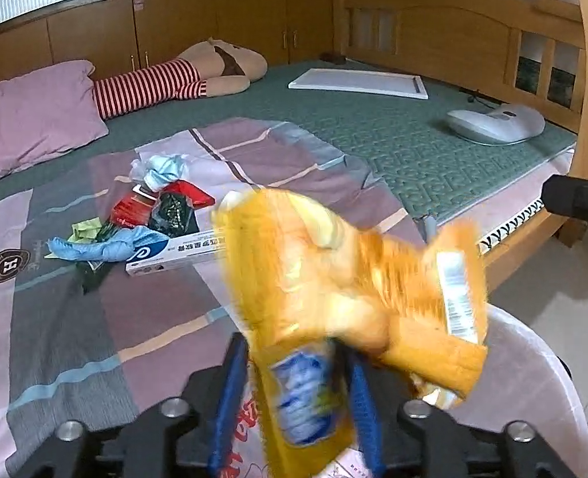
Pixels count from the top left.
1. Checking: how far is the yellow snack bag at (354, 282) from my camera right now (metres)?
0.109 metres
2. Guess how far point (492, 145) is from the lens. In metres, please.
0.742 metres
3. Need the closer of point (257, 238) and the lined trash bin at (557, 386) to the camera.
point (257, 238)
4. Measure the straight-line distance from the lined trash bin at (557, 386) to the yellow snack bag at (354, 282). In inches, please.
8.8 inches
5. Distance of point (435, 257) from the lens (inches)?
4.9 inches
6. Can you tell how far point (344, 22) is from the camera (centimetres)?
166.0 centimetres
